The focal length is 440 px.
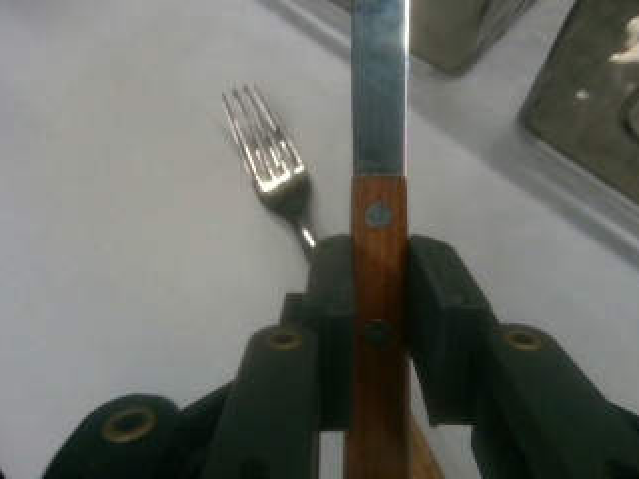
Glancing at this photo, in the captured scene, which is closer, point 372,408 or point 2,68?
point 372,408

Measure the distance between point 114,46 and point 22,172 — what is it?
80mm

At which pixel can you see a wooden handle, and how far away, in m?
(378, 262), 0.086 m

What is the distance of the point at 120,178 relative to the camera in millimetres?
203

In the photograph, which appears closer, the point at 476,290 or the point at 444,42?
the point at 476,290

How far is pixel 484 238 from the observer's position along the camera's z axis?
0.576ft

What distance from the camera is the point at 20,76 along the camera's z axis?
231 millimetres

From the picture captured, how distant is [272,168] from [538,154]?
117 mm

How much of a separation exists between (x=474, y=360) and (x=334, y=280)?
0.03 meters

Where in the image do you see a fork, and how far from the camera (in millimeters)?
(264, 152), 200 millimeters

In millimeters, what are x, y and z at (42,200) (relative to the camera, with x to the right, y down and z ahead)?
(-126, -18, 203)

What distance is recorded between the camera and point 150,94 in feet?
0.71

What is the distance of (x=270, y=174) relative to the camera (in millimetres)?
195

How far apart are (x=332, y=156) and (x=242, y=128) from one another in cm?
4.6

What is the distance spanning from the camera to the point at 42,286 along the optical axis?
18.8cm

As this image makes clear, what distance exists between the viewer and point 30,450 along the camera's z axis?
16.6 centimetres

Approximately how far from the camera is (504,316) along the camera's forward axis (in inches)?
6.47

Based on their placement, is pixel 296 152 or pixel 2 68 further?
pixel 2 68

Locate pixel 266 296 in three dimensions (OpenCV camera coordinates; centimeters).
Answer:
(-2.1, 2.3, 17.7)
